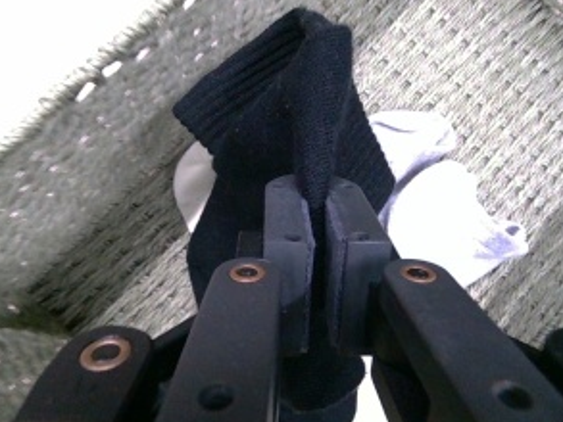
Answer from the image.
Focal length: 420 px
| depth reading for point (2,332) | 0.18 metres. |
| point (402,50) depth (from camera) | 0.28 metres. |
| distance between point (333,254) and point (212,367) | 0.04 metres. |
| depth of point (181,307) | 0.24 metres. |
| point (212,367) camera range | 0.06 metres. |
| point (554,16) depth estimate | 0.29 metres. |
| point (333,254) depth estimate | 0.09 metres. |
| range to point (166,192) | 0.25 metres. |
